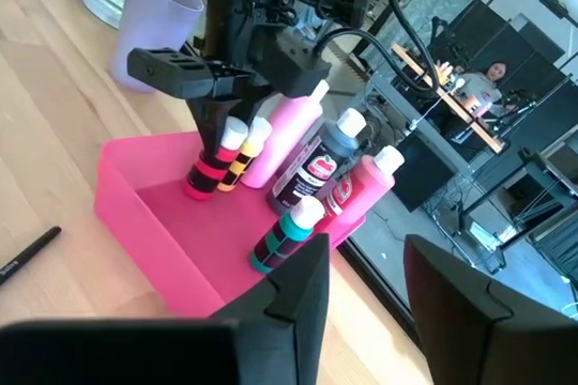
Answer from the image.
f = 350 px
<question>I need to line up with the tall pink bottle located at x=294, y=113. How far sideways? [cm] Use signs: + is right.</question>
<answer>-6.0</answer>
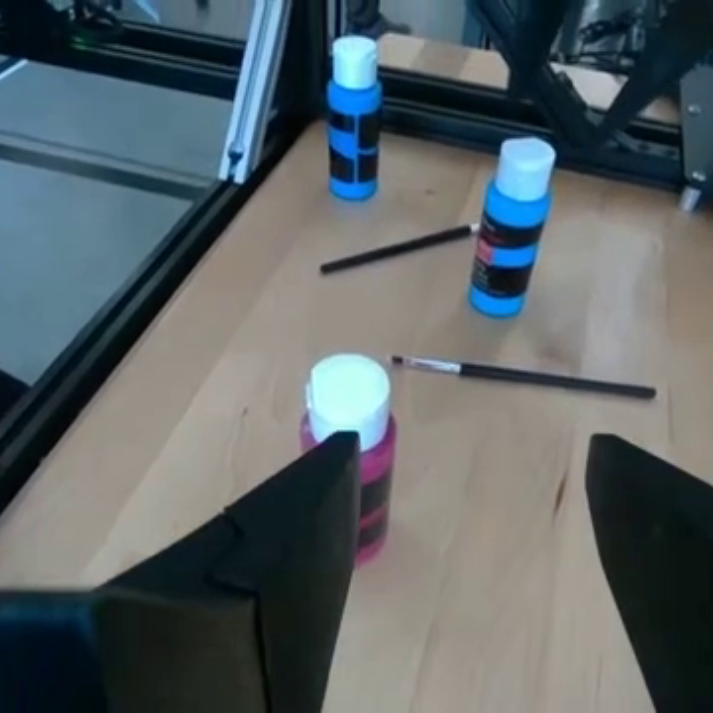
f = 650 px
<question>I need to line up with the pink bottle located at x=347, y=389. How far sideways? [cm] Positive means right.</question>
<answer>-3.4</answer>
